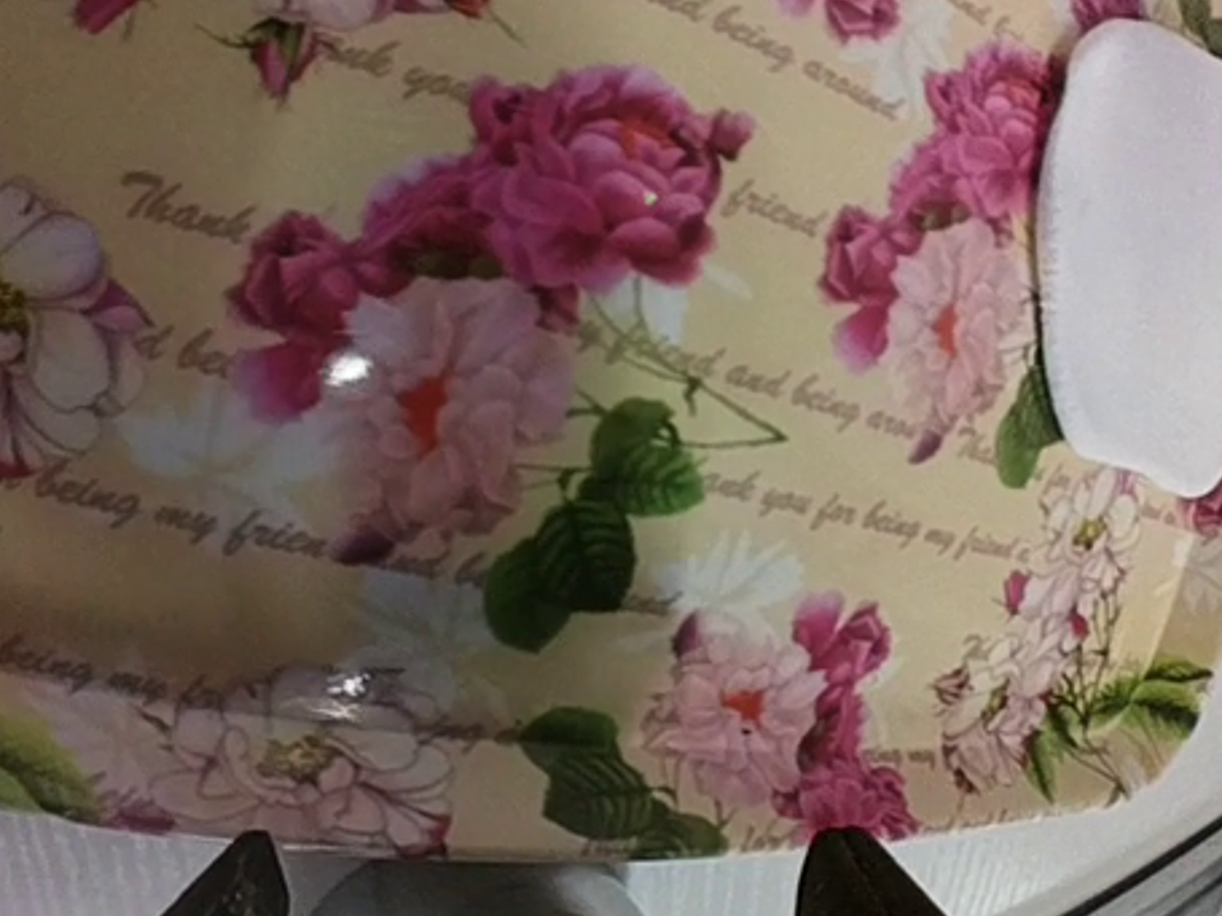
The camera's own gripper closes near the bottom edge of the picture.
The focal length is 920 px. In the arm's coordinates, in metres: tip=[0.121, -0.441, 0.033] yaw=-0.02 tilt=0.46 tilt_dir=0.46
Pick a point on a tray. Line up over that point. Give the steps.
Tray: pixel (380, 347)
Going straight down, the gripper lands at: (474, 747)
Offset right in the image ≈ -0.008 m
Offset up in the image ≈ 0.056 m
Image right, in the arm's axes = (cos(yaw), sin(yaw)) = (cos(-0.02), sin(-0.02)) = (1.000, -0.020)
Image up, in the arm's axes = (-sin(yaw), cos(yaw)) = (0.020, 1.000)
Move = offset right * image right + offset up * image up = -0.008 * (1.000, -0.020) + 0.056 * (0.020, 1.000) = (-0.007, 0.056) m
Target = tip + move = (0.121, -0.441) + (-0.007, 0.056) = (0.114, -0.385) m
Length of the move = sqrt((-0.007)^2 + 0.056^2) = 0.056 m
Already lined up (within 0.02 m)? 0.056 >= 0.02, so no
